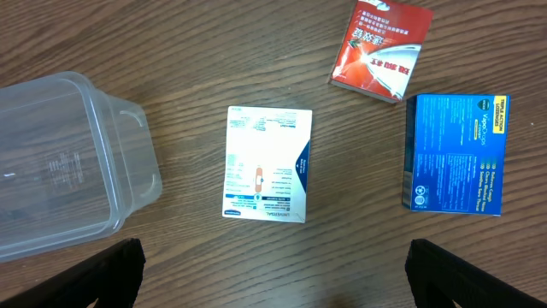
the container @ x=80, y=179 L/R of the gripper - Left
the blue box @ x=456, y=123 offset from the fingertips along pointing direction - 17 centimeters
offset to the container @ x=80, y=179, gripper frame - Left by 22 centimeters, down by 9 centimeters, forward by 21 centimeters
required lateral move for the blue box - Right
